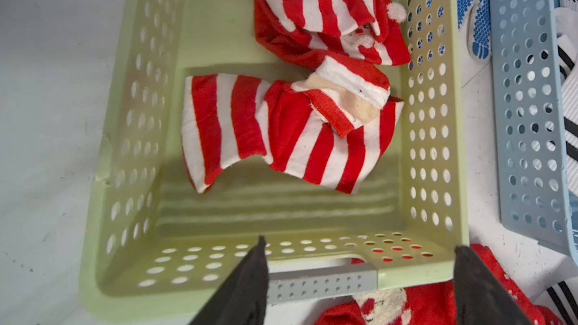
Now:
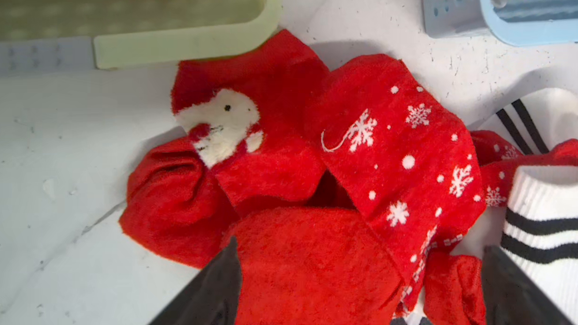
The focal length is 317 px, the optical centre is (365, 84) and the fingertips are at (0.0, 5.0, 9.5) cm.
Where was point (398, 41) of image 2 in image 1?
[483, 227]
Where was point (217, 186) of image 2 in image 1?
out of view
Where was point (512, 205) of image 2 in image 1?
out of view
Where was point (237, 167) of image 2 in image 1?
out of view
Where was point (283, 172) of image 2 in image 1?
out of view
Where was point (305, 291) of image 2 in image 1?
out of view
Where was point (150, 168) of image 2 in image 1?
out of view
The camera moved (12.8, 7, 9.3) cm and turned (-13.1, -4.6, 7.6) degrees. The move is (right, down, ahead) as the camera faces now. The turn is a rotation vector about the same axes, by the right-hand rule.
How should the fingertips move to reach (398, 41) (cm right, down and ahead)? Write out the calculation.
Match in image 1: (483, 227)
Lens distortion: small
Corrected for the turn = (483, 227) rotated by (13.1, 4.6, -7.6) degrees = (517, 133)
Parallax in x = 517 - 398 = 119 px
Pixels from centre = 517 - 365 = 152 px
Depth = (focal length * move right - pixels from centre * move ahead) / parallax = (317 * 12.8 - 152 * 9.3) / 119 = (4057.6 - 1413.6) / 119 = 2644 / 119 = 22.2 cm
Right of the camera = (x - centre x) * depth / focal length = (398 - 365) * 22.2 / 317 = 2.3 cm
Down from the camera = (y - centre y) * depth / focal length = (41 - 84) * 22.2 / 317 = -3.0 cm
From the fingertips = (right, down, depth) - fingertips = (2.3, -3.0, 22.2) - (0.0, 5.0, 9.5) = (2.3, -8.0, 12.7) cm
Would the fingertips close on that exact spot? no
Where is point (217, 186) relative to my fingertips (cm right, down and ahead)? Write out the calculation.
Match in image 1: out of view, so can't triangulate
Depth by eye: about 18.2 cm
Right of the camera: about -8.5 cm
Down from the camera: about 5.5 cm
From the fingertips = (right, down, depth) - fingertips = (-8.5, 5.5, 18.2) - (0.0, 5.0, 9.5) = (-8.5, 0.5, 8.7) cm
Would the fingertips close on that exact spot? no
